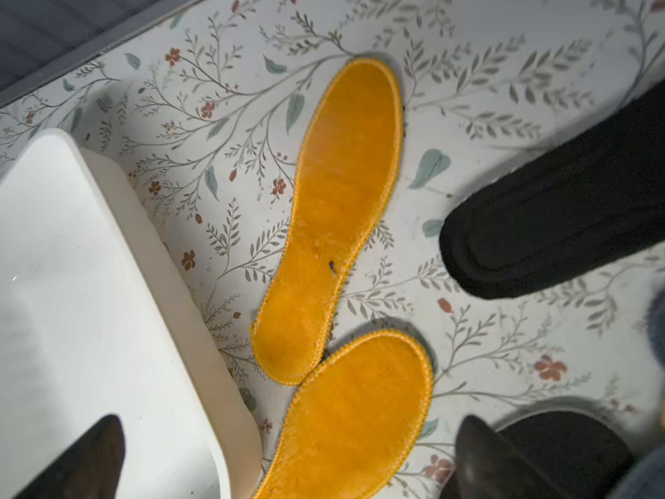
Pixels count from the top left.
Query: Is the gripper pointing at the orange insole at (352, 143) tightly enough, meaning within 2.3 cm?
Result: No
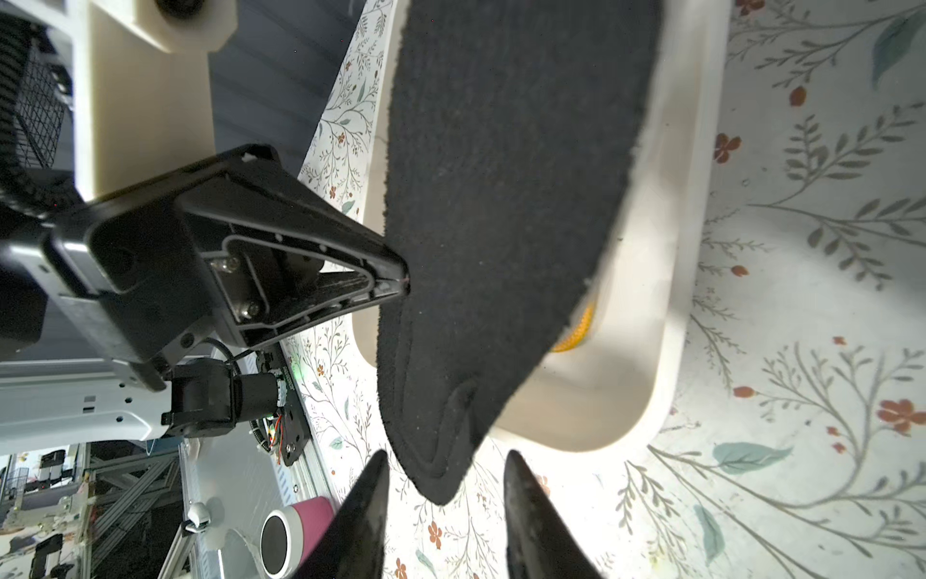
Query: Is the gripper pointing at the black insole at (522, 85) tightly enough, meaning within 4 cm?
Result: No
